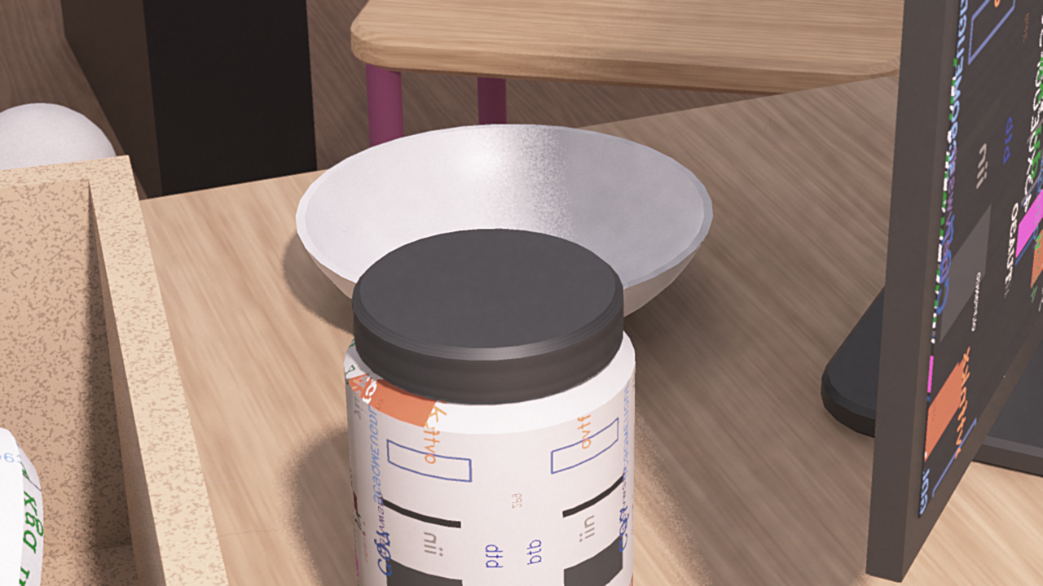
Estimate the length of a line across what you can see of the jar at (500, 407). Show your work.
Physical size ≈ 6.9 cm
Opposite edges: (346, 407), (634, 407)
Size in pixels = 634 − 346 = 288 px
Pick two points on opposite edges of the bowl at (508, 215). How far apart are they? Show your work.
Physical size ≈ 14.1 cm
Opposite edges: (300, 201), (708, 229)
Size in pixels = √((708 − 300)² + (229 − 201)²) = 409 px
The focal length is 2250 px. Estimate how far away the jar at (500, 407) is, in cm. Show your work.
Depth = focal length × physical size / size in pixels = 2250 × 6.9 / 288 = 53.9 cm
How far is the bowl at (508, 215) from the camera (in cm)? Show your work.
Depth = focal length × physical size / size in pixels = 2250 × 14.1 / 409 = 77.6 cm
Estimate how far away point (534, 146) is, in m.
0.827
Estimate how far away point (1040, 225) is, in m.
0.536
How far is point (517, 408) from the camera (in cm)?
52.2
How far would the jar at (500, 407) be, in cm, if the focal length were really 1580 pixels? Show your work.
Depth = focal length × physical size / size in pixels = 1580 × 6.9 / 288 = 37.9 cm
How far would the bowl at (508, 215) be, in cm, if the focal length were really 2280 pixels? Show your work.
Depth = focal length × physical size / size in pixels = 2280 × 14.1 / 409 = 78.6 cm
